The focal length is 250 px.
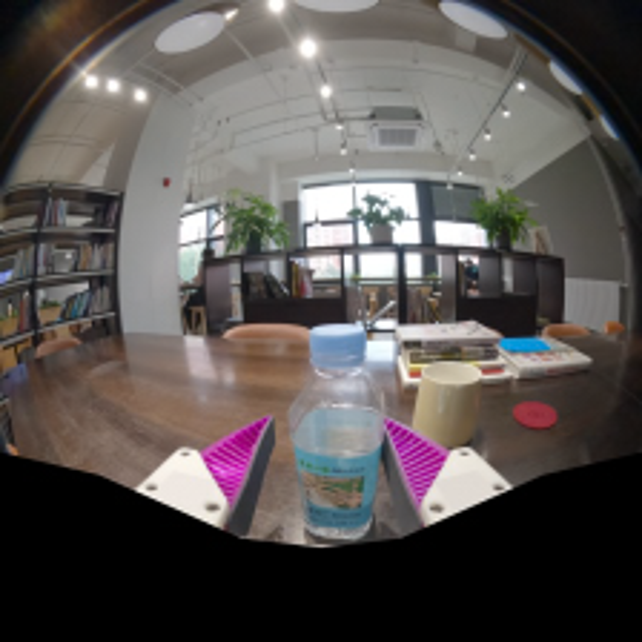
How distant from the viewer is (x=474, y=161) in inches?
171.73

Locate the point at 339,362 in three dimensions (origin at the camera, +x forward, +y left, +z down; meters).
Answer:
(0.136, -0.010, 0.023)

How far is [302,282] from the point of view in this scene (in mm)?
1696

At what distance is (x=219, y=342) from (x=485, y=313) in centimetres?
157.2

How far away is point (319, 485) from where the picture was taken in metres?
0.131

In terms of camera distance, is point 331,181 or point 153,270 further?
point 331,181

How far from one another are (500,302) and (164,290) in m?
3.291

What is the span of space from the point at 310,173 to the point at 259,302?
5037 millimetres

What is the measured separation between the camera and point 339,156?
514.5cm

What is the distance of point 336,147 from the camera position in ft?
15.568

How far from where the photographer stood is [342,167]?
5.208m

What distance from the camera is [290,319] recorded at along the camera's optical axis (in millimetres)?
1696

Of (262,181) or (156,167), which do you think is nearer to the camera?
(156,167)

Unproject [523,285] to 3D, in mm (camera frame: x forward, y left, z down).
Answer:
(1483, -1596, -277)

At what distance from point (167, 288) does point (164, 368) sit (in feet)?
8.253

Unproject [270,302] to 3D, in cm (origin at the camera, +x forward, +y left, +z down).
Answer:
(171.3, 35.3, -12.3)

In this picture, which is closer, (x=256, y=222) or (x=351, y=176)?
(x=256, y=222)

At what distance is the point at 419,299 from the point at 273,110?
413.4 centimetres

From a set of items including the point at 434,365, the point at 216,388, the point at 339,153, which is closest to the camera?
the point at 434,365

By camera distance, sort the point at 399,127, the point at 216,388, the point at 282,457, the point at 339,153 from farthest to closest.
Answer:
the point at 339,153, the point at 399,127, the point at 216,388, the point at 282,457

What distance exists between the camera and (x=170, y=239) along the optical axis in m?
2.572

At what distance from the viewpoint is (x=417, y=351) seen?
1.566 ft

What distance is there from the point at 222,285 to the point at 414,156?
5.490 metres
